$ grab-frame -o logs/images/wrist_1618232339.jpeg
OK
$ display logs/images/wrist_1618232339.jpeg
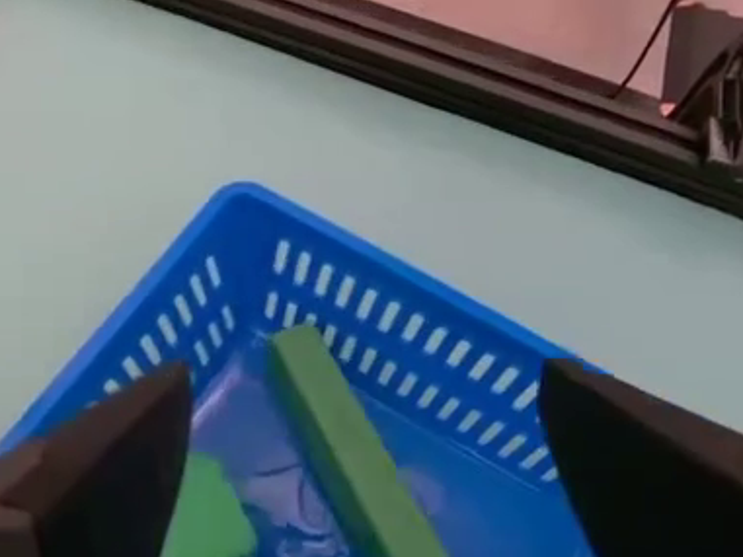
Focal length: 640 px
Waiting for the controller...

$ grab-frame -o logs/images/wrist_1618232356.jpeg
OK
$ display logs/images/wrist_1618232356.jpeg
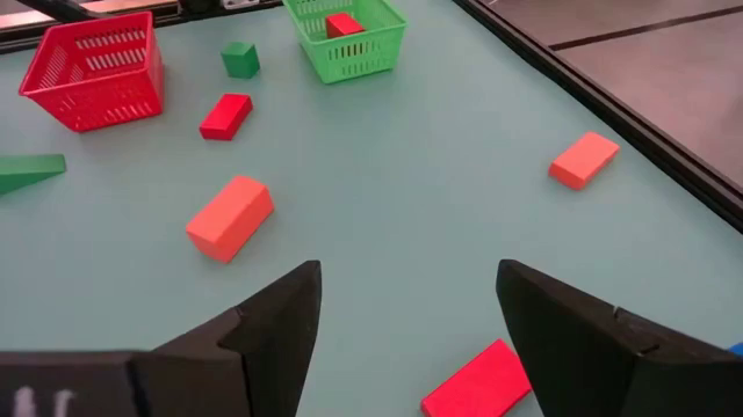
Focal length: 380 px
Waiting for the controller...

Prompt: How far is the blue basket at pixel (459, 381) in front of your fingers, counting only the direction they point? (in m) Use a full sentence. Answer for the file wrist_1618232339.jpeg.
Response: Measured along the approach axis, the fingertips are short of the blue basket at pixel (459, 381) by 0.058 m.

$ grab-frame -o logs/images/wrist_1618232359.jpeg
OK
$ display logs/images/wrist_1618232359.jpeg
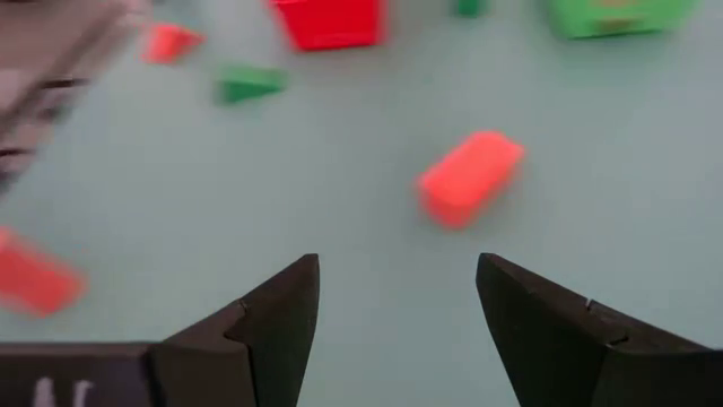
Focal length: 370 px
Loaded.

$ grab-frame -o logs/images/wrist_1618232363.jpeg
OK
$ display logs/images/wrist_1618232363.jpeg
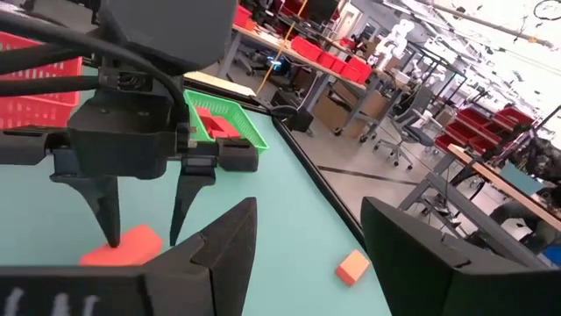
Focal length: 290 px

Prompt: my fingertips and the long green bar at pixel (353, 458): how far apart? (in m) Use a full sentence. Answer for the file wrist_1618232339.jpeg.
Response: The long green bar at pixel (353, 458) is located 0.064 m from the end effector's fingertips.

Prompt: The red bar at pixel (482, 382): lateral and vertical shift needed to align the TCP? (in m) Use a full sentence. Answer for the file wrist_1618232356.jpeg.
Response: The lateral and vertical move bringing the gripper in line with the red bar at pixel (482, 382) is 0.048 m right and 0.104 m down.

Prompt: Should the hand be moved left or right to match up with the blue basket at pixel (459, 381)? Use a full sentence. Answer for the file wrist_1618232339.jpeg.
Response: The lateral correction needed for the blue basket at pixel (459, 381) is to the right.

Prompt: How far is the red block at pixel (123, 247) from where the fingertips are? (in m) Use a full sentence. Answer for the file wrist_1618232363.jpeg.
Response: The red block at pixel (123, 247) lies roughly 0.208 m from the fingertips.

